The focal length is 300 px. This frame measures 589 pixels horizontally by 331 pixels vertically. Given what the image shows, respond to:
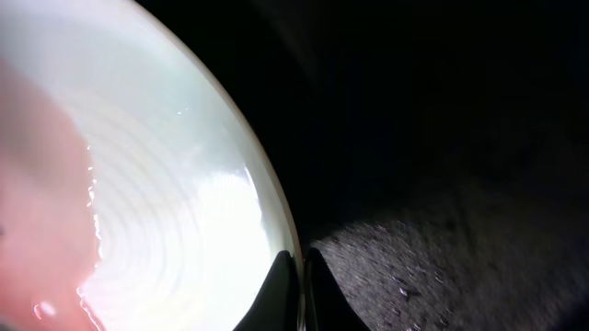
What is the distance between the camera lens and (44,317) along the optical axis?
140 millimetres

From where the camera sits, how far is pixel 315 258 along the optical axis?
0.274 feet

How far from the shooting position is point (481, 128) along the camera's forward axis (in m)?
0.086

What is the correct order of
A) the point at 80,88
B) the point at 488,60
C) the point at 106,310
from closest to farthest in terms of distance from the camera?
the point at 488,60 → the point at 80,88 → the point at 106,310

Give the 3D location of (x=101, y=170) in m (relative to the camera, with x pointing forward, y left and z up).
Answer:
(0.111, 0.071, -0.002)

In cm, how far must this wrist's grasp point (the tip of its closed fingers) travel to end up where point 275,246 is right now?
1.4

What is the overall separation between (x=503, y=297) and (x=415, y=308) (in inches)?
1.16

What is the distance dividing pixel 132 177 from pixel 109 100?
2.8 centimetres

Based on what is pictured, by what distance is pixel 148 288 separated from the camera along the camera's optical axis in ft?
0.405

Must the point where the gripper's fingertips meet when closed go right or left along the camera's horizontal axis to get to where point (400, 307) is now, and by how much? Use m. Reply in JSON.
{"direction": "right", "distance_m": 0.041}

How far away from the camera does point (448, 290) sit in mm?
105

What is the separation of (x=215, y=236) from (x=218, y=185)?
0.021 m

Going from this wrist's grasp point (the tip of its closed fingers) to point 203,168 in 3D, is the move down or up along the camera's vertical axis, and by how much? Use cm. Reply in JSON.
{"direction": "up", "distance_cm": 3.3}

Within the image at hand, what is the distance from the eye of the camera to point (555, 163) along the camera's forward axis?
86 mm

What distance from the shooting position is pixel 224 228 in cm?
10.8

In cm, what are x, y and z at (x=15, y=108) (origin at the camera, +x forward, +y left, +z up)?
(10.9, 10.2, 2.1)

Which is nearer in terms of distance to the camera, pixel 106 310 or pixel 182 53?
pixel 182 53

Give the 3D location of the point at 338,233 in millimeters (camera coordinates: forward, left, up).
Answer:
(105, -16, -24)

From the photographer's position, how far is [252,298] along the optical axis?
0.116 metres

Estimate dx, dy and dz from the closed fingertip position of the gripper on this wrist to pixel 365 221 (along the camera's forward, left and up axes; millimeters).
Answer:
(7, -26, 15)

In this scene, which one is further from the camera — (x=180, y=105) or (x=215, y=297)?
(x=215, y=297)

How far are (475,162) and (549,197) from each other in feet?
0.082

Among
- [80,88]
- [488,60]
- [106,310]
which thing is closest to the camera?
[488,60]

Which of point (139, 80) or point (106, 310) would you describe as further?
point (106, 310)

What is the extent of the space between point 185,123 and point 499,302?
0.124 meters

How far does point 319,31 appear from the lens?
0.084 metres

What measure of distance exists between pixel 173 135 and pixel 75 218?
0.200 feet
